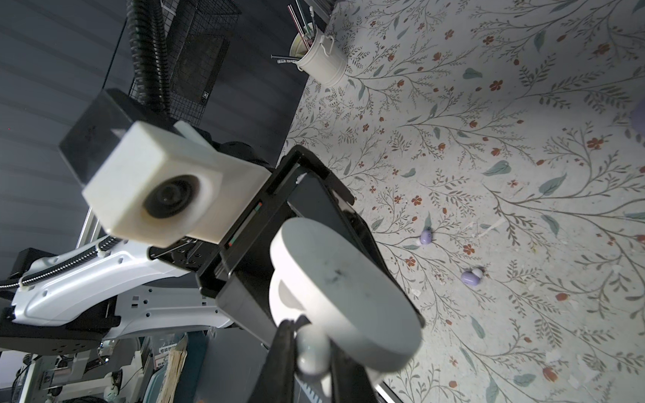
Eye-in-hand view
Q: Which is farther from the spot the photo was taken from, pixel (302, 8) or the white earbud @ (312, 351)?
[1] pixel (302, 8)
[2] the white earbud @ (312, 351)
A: [1] pixel (302, 8)
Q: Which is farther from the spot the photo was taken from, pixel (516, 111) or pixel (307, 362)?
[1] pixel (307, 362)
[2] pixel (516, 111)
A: [2] pixel (516, 111)
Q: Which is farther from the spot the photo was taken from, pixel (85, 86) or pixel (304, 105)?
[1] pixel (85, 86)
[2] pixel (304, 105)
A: [2] pixel (304, 105)
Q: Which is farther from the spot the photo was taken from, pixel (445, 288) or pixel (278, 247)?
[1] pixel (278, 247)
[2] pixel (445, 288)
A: [2] pixel (445, 288)
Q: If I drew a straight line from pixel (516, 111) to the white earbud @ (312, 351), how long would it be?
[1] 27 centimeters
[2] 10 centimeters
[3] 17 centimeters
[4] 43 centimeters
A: [4] 43 centimeters
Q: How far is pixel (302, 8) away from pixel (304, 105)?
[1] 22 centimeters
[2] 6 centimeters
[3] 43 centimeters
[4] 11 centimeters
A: [1] 22 centimeters
